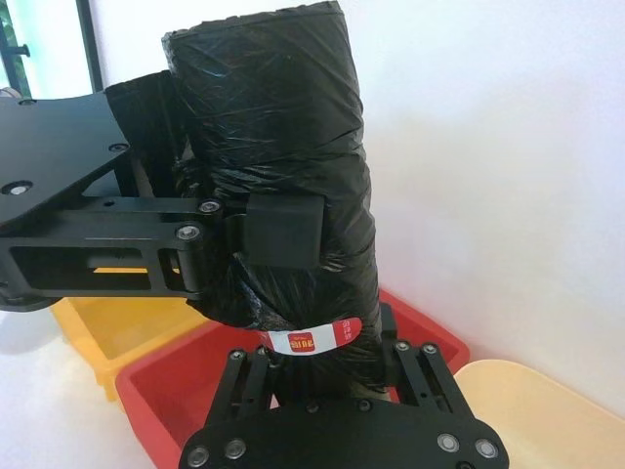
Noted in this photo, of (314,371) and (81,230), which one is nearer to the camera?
(81,230)

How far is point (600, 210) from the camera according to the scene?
26.0cm

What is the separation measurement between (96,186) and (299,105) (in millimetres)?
57

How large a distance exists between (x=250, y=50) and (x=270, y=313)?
0.226 ft

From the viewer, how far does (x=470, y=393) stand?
33.2 centimetres

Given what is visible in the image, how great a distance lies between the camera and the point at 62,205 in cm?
8.7

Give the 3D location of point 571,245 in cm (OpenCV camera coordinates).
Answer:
(18.9, 0.9, 27.9)

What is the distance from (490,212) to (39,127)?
11.87 inches

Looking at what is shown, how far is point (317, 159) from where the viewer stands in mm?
93

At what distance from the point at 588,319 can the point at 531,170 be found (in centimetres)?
12.0

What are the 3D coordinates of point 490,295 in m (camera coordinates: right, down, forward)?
(0.155, 0.054, 0.334)

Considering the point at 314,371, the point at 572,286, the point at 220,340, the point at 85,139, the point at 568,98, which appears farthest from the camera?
the point at 220,340

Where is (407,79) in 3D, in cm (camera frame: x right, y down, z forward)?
(8.1, -13.1, 32.6)

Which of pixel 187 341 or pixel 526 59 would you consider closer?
pixel 526 59

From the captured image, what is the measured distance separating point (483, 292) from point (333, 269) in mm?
275

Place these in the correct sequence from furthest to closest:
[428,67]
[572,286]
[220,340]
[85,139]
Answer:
1. [220,340]
2. [428,67]
3. [572,286]
4. [85,139]

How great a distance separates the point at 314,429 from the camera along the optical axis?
105 mm

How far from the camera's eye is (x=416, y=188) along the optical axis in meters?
0.35

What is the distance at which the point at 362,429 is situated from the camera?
10.4 centimetres

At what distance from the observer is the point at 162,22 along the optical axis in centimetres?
54.8

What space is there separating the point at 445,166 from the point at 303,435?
0.900 feet

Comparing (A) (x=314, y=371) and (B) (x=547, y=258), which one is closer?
(A) (x=314, y=371)

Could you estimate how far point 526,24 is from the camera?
258mm
